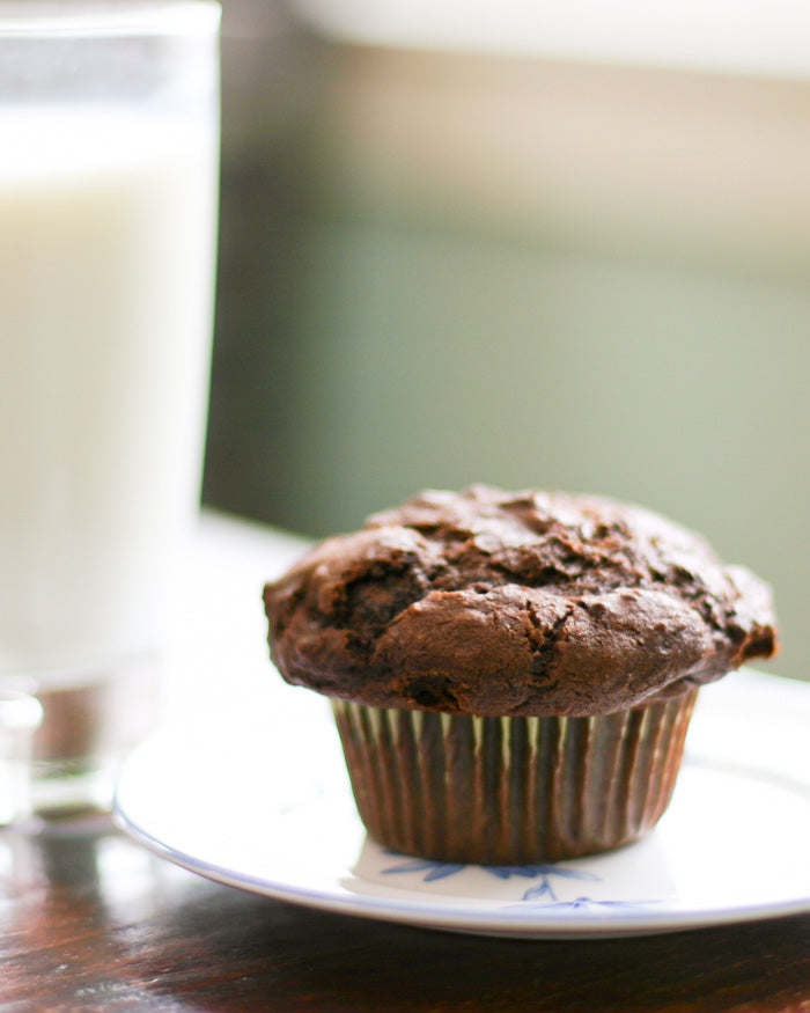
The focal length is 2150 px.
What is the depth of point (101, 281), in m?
0.413
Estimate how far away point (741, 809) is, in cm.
38.2
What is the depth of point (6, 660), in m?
0.410
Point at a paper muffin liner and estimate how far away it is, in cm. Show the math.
Pixel: (513, 779)
Opposite edges: (353, 783), (676, 776)
Span in pixels = √((676 − 353)² + (783 − 776)²) = 323 px
Actual span ≈ 5.5 cm
Depth = focal length × actual span / span in pixels = 2150 × 5.5 / 323 = 36.6 cm
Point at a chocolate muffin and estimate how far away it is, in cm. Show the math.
Pixel: (514, 667)
Opposite edges: (285, 677), (774, 650)
Span in pixels = √((774 − 285)² + (677 − 650)²) = 490 px
Actual span ≈ 8.3 cm
Depth = focal length × actual span / span in pixels = 2150 × 8.3 / 490 = 36.4 cm
